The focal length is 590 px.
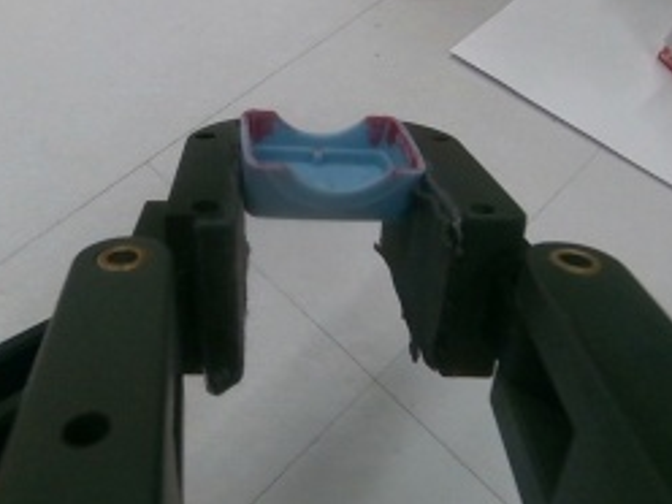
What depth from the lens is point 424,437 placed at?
0.136 meters

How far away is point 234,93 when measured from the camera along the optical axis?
0.614 ft

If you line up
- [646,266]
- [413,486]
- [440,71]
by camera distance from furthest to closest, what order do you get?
[440,71] > [646,266] > [413,486]

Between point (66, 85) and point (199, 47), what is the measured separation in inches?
1.84

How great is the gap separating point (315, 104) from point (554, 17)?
9.2 centimetres

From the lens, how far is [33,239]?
0.516 feet

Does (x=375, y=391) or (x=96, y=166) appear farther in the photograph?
(x=96, y=166)

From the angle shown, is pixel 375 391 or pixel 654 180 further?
pixel 654 180

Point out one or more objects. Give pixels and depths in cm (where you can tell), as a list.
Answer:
- small blue cap [326, 163]
- paper [651, 134]: 18.3 cm

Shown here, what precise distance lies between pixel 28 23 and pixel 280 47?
95 millimetres

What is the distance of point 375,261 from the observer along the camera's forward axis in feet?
0.519

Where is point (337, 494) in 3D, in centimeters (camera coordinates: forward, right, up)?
(12.9, 0.0, -5.2)

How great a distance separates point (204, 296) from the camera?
78mm

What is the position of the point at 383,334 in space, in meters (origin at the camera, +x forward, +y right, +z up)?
(0.148, 0.011, -0.020)

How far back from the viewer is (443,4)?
0.695 ft

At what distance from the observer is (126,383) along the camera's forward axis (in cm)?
5.5

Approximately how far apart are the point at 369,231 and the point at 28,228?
0.096 metres

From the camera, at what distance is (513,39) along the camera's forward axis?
0.203m
